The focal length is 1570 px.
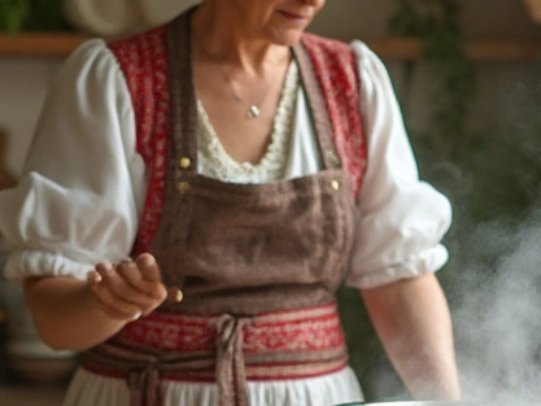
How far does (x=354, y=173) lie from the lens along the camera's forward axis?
8.36 feet

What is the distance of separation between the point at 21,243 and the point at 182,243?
245mm

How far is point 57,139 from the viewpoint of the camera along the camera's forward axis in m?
2.40

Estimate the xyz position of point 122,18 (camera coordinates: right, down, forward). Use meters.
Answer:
(-0.40, -0.50, 4.26)

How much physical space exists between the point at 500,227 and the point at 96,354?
5.07 ft

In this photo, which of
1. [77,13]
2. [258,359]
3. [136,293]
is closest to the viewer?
[136,293]

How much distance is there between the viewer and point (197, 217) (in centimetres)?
242

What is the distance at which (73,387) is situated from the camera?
260 centimetres

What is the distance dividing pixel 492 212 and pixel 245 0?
5.18 feet

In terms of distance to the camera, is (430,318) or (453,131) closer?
(430,318)

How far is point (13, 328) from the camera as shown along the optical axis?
13.6 feet

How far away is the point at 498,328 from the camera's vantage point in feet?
10.6

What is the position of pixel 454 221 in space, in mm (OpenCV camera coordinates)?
(455, 45, 3863)

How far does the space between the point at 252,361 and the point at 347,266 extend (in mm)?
258

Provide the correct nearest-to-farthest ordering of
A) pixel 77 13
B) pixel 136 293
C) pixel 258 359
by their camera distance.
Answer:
pixel 136 293 < pixel 258 359 < pixel 77 13

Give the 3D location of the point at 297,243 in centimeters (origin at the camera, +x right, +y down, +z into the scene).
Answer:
(4, 6, 247)

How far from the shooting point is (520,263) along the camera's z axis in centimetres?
391

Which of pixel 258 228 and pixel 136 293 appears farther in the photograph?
pixel 258 228

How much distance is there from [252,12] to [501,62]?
2124 mm

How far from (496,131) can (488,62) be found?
0.68 feet

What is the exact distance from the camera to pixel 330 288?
2.58m

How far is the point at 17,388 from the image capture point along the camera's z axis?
408cm

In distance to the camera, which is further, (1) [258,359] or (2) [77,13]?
(2) [77,13]
